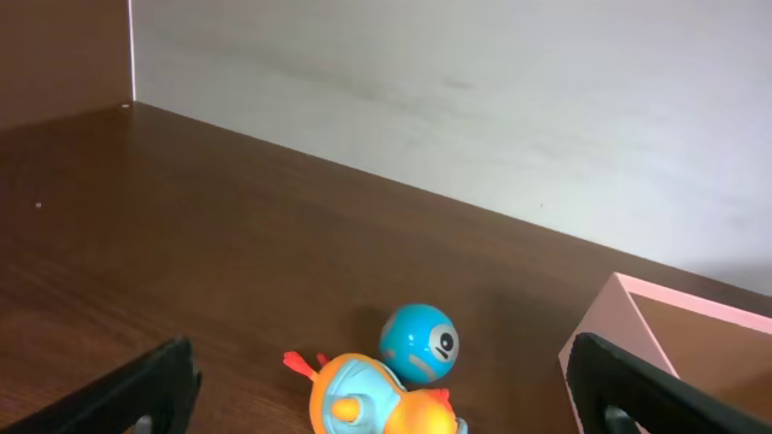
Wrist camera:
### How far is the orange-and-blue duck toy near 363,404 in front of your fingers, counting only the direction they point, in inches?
3.2

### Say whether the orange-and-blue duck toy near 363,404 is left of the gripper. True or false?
true

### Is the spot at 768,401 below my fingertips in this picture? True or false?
true

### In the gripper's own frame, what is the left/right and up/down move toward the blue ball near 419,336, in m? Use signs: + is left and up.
[-0.022, -0.121]

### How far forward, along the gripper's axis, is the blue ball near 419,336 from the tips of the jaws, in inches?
5.4

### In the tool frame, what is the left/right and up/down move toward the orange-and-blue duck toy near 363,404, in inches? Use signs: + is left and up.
[0.5, -4.7]

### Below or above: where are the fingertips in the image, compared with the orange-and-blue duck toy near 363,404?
above

